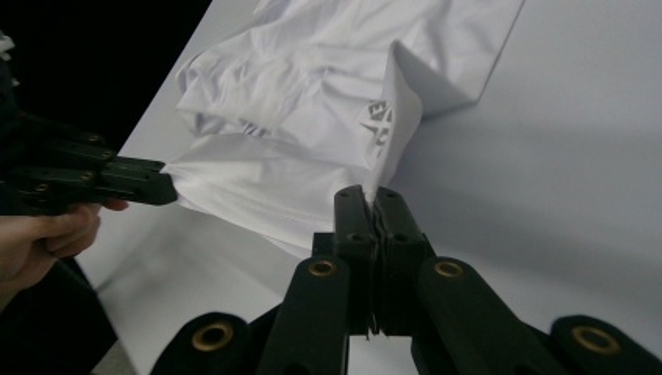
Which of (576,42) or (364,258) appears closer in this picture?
(364,258)

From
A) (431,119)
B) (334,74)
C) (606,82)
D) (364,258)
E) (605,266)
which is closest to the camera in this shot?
(364,258)

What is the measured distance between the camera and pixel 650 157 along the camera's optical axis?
0.435 ft

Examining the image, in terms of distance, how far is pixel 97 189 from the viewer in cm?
20.8

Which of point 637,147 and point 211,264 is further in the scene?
point 211,264

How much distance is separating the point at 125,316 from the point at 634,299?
0.379 metres

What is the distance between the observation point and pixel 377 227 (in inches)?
3.41

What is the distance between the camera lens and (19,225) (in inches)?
7.86

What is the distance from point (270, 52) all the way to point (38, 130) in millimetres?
210

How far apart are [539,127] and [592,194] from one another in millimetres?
41

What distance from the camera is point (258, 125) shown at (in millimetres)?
314

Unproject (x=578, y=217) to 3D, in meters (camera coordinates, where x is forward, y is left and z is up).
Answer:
(0.138, -0.101, -0.013)

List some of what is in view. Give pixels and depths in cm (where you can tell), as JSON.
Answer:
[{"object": "cloth", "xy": [297, 194], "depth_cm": 16.6}, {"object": "logo", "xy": [378, 117]}]

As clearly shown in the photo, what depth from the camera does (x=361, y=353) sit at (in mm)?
167

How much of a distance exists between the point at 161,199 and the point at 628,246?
233 millimetres

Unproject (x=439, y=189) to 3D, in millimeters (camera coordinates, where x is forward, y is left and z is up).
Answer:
(182, -58, -1)

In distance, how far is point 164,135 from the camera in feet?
1.574

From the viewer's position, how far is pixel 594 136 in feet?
0.484
